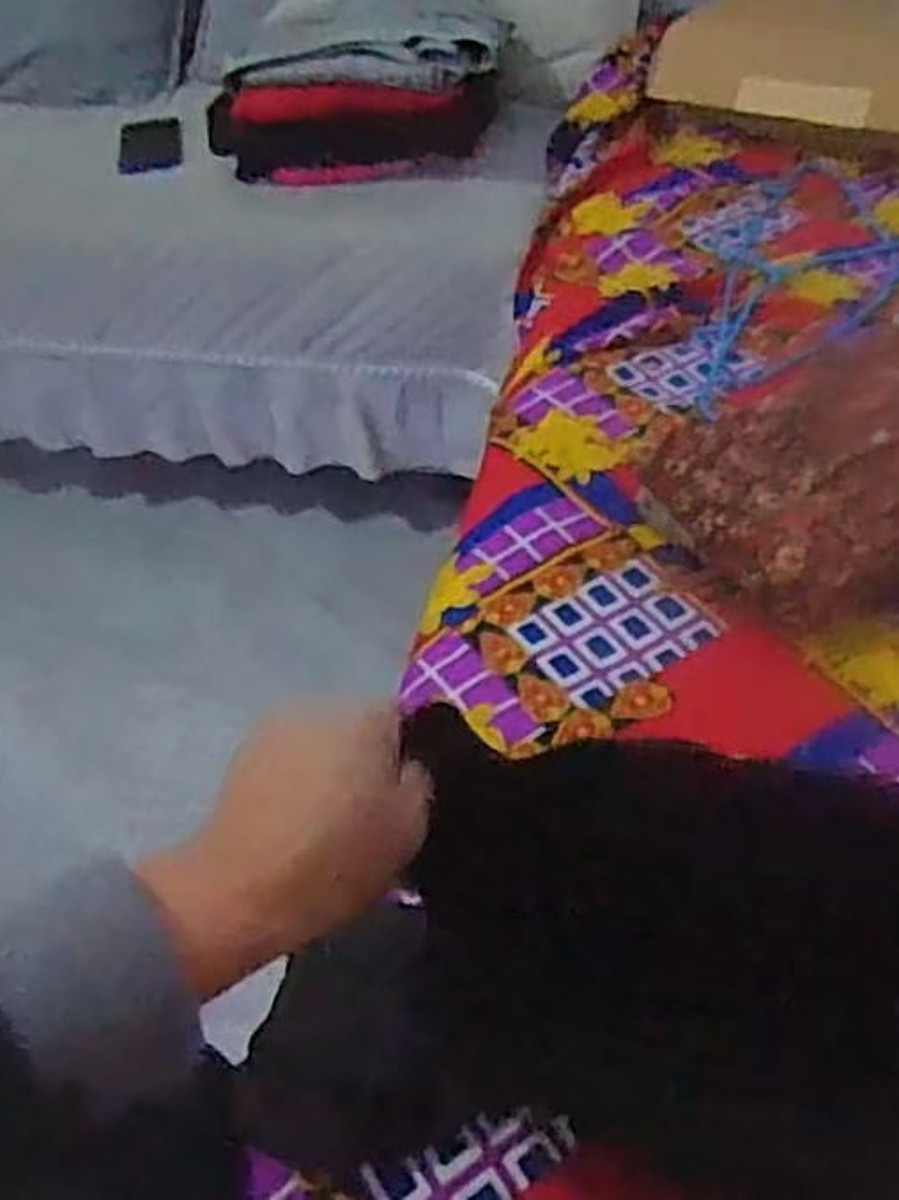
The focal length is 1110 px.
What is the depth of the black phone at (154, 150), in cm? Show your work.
Edge pixels: (117, 146), (183, 146)
Physical size across the view ≈ 8.0 cm
Size in the image = 183 - 117 = 66 px
Depth = focal length · physical size / size in the image = 1110 · 8.0 / 66 = 134.5 cm
